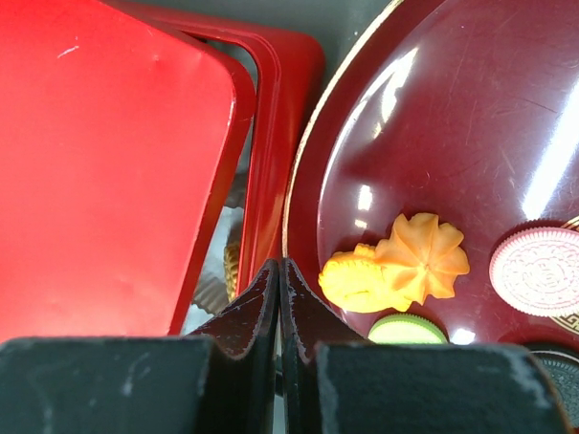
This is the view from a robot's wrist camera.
Would you say the orange flower cookie seen at (x=423, y=260) sits under 410 millimeters away from the camera? Yes.
What depth would a depth sensor at the camera report for the red box seen at (x=280, y=78)? About 125 millimeters.
From the camera's viewpoint, is pixel (x=153, y=66) closer in than pixel (x=303, y=97)? Yes.
I'd like to know which is nearer the camera: pixel (x=473, y=4) or pixel (x=327, y=182). Pixel (x=473, y=4).
Next, the distance between the orange flower cookie seen at (x=423, y=260) and the red box seen at (x=280, y=78). About 104 millimeters.
Depth to pixel (x=501, y=208), please. About 168 millimeters.
Depth check: which is nearer the camera, pixel (x=105, y=54) or pixel (x=501, y=127)? Pixel (x=105, y=54).
For the log: distance between pixel (x=327, y=182) and pixel (x=303, y=97)? About 55 millimeters.
